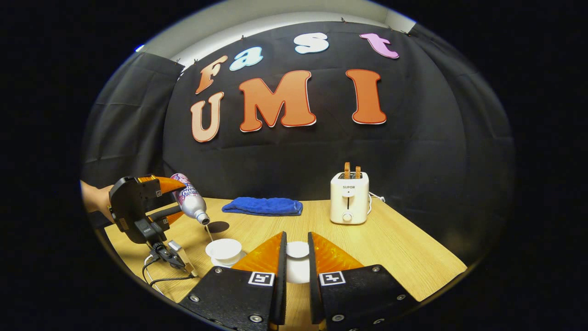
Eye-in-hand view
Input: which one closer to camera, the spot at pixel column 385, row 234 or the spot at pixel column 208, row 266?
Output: the spot at pixel column 208, row 266
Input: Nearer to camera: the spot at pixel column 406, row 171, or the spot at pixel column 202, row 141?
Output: the spot at pixel column 406, row 171
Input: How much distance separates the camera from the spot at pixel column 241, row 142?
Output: 67.9 centimeters
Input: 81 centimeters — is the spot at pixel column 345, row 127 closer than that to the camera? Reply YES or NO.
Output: YES
